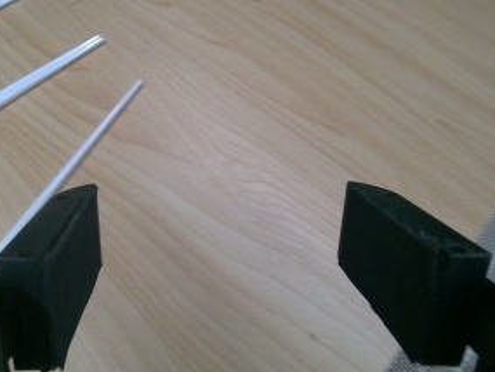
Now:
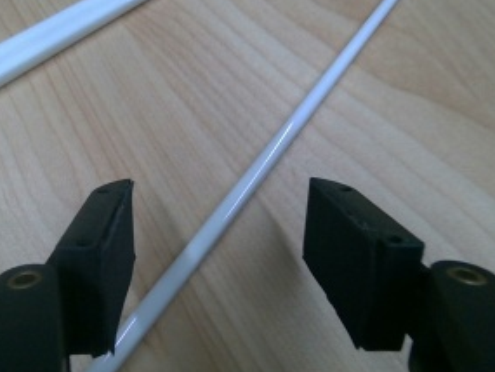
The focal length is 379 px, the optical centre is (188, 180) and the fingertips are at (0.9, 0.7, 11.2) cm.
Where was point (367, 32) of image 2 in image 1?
[112, 115]
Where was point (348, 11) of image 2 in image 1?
[104, 105]
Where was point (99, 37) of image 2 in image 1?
out of view
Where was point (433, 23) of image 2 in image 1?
[150, 107]
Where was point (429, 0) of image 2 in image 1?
[150, 96]
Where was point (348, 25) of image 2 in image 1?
[103, 113]
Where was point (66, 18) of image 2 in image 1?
out of view
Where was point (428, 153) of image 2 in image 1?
[142, 174]
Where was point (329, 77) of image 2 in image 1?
[89, 141]
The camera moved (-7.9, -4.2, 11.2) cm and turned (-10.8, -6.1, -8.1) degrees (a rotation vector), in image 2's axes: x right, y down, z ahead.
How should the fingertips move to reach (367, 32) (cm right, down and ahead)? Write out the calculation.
Match in image 1: (112, 115)
Lens distortion: small
Without the rotation = (112, 115) rotated by (10.8, 6.1, 8.1) degrees = (166, 32)
Parallax in x = 166 − 367 = -201 px
Pixels from centre = 166 − 188 = -22 px
Depth = (focal length × move right − pixels from centre × move ahead) ÷ parallax = (379 × (-7.9) − (-22) × 11.2) ÷ (-201) = (-2994.1 − (-246.4)) ÷ (-201) = -2747.7 ÷ (-201) = 13.7 cm
Right of the camera = (x − centre x) × depth ÷ focal length = (367 − 188) × 13.7 ÷ 379 = 6.5 cm
Down from the camera = (y − centre y) × depth ÷ focal length = (32 − 180) × 13.7 ÷ 379 = -5.3 cm
Offset = (right, down, depth) − fingertips = (6.5, -5.3, 13.7) − (0.9, 0.7, 11.2) = (5.6, -6.0, 2.5) cm
Between the fingers? no
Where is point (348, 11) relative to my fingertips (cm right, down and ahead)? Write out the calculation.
Match in image 1: (104, 105)
Lens distortion: small
Without the rotation = (104, 105) rotated by (10.8, 6.1, 8.1) degrees = (159, 20)
Parallax in x = 159 − 348 = -189 px
Pixels from centre = 159 − 188 = -29 px
Depth = (focal length × move right − pixels from centre × move ahead) ÷ parallax = (379 × (-7.9) − (-29) × 11.2) ÷ (-189) = (-2994.1 − (-324.8)) ÷ (-189) = -2669.3 ÷ (-189) = 14.1 cm
Right of the camera = (x − centre x) × depth ÷ focal length = (348 − 188) × 14.1 ÷ 379 = 6.0 cm
Down from the camera = (y − centre y) × depth ÷ focal length = (11 − 180) × 14.1 ÷ 379 = -6.3 cm
Offset = (right, down, depth) − fingertips = (6.0, -6.3, 14.1) − (0.9, 0.7, 11.2) = (5.1, -7.0, 2.9) cm
Between the fingers? no
